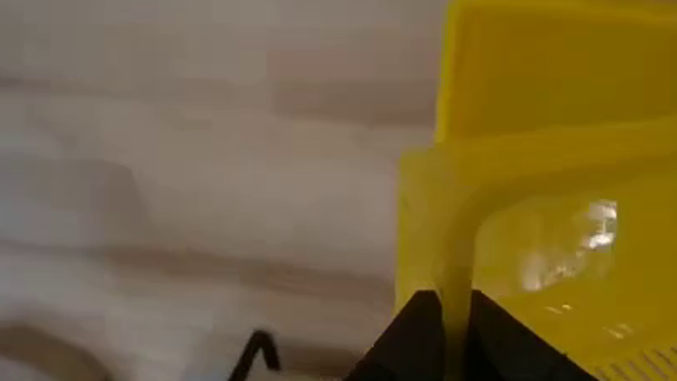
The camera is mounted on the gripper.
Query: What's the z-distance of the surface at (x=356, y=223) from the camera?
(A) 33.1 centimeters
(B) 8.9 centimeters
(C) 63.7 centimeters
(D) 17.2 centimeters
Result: (A) 33.1 centimeters
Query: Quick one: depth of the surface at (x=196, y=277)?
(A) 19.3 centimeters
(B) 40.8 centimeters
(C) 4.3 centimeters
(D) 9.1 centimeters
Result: (B) 40.8 centimeters
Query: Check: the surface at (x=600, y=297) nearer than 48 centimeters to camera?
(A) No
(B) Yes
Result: (B) Yes
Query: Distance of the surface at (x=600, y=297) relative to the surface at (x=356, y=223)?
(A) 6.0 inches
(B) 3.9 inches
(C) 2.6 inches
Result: (A) 6.0 inches
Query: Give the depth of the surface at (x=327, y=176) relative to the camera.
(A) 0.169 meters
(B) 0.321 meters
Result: (B) 0.321 meters
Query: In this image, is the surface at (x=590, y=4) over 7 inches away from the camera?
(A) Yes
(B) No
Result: (A) Yes
